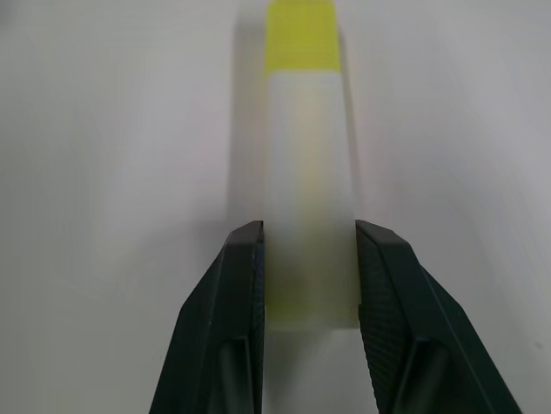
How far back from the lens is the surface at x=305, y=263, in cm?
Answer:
approximately 8.5 centimeters
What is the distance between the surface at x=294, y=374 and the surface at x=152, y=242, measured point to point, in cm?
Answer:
approximately 5.8 centimeters
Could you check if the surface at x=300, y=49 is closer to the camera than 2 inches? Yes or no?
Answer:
no
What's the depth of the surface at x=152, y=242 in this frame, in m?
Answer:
approximately 0.108 meters
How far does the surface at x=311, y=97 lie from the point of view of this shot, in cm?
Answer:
approximately 9.9 centimeters
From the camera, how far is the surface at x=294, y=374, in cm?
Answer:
approximately 9.2 centimeters
